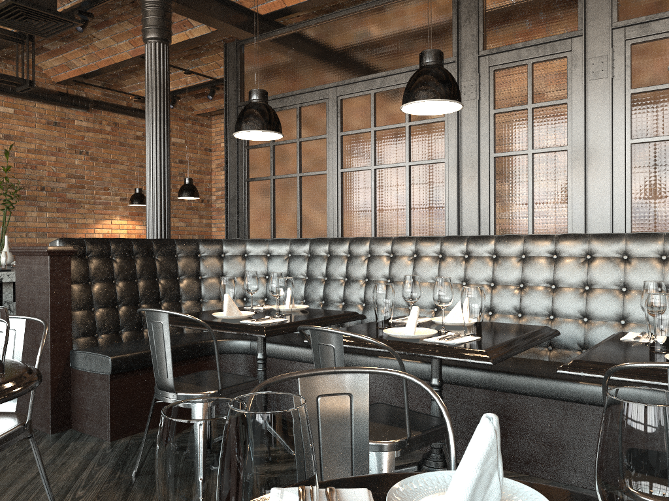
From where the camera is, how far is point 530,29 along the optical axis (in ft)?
12.6

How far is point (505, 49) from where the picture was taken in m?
3.92

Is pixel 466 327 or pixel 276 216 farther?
pixel 276 216

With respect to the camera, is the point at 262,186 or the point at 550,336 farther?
the point at 262,186

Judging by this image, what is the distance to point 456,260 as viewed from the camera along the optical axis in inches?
144

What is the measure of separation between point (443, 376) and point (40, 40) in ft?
21.9

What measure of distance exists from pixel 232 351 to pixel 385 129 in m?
2.04

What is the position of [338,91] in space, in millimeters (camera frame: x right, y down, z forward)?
(29, -1310, 4753)

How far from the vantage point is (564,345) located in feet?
10.5

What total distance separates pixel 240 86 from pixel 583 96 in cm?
309

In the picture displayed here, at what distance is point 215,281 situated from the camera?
4490 mm

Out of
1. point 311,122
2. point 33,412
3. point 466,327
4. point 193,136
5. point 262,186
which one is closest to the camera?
point 466,327

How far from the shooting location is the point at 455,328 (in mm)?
2690

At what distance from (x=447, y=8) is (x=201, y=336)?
2.95 meters

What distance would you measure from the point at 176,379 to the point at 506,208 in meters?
2.41

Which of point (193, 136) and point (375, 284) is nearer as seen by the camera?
point (375, 284)

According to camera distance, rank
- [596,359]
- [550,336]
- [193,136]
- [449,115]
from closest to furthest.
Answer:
[596,359] → [550,336] → [449,115] → [193,136]

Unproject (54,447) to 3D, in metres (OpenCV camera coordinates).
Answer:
(-1.60, 1.13, 3.31)

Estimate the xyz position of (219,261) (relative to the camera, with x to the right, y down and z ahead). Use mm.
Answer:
(-901, 89, 4527)

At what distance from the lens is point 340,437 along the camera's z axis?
1.35m

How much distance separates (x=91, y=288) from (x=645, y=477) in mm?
3826

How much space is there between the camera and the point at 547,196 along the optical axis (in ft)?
12.4

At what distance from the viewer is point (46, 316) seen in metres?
3.55
